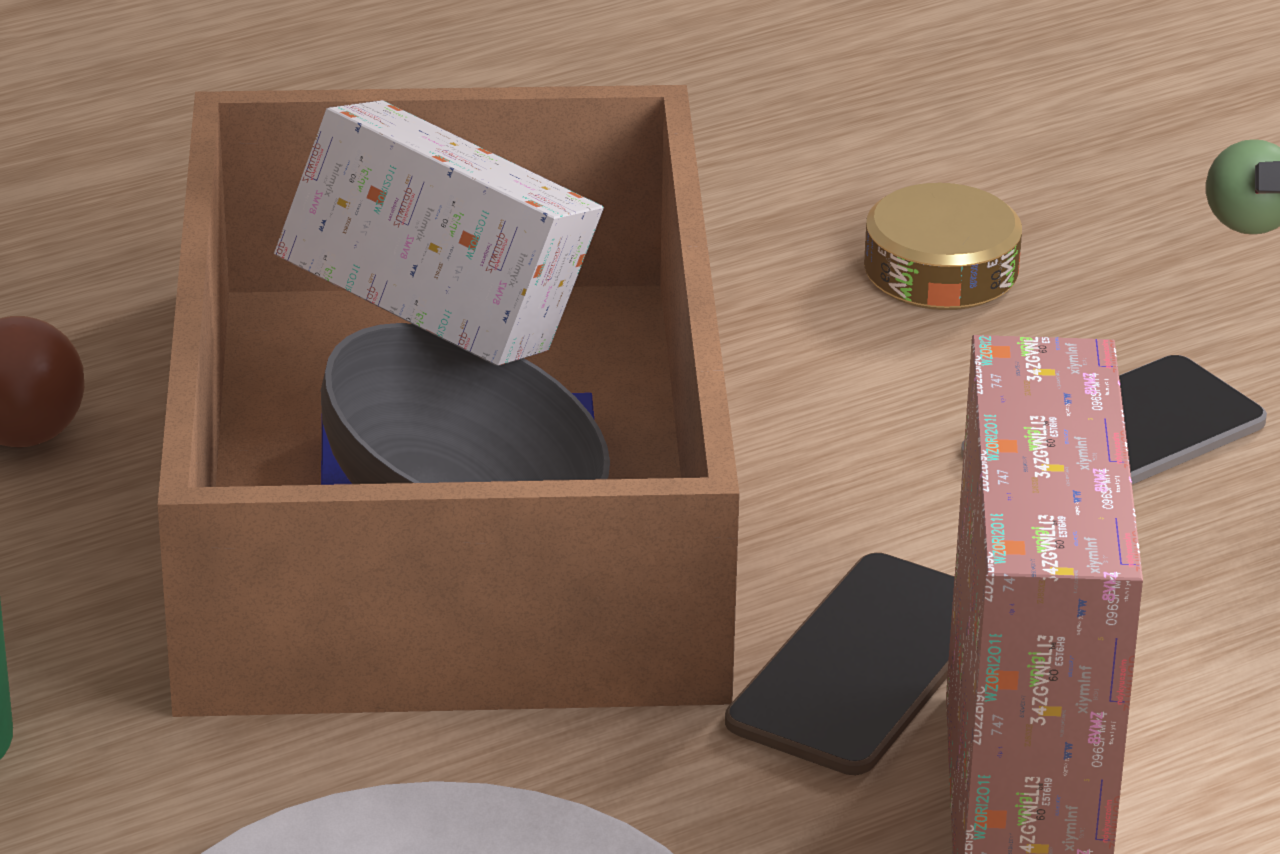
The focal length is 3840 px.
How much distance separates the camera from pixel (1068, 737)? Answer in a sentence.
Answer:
The range from the camera to pixel (1068, 737) is 158 centimeters.
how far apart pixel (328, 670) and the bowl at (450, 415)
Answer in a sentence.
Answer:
A string stretched from pixel (328, 670) to the bowl at (450, 415) would measure 19 centimeters.
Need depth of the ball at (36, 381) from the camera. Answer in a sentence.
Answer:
The camera sees the ball at (36, 381) at a depth of 192 centimeters.
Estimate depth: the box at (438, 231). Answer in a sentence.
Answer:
The distance between the camera and the box at (438, 231) comes out to 187 centimeters.
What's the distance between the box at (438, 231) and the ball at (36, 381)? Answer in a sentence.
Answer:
Taking depth into account, the box at (438, 231) and the ball at (36, 381) are 22 centimeters apart.
